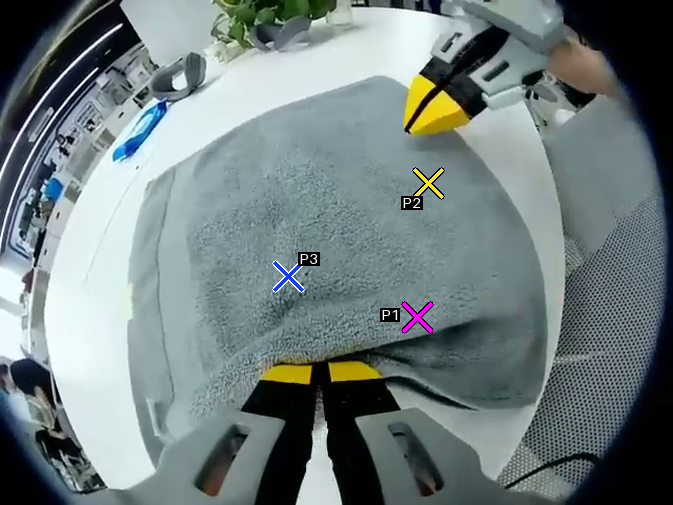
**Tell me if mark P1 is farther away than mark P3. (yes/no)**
no

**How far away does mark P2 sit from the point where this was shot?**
14.8 cm

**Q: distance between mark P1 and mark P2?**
9.8 cm

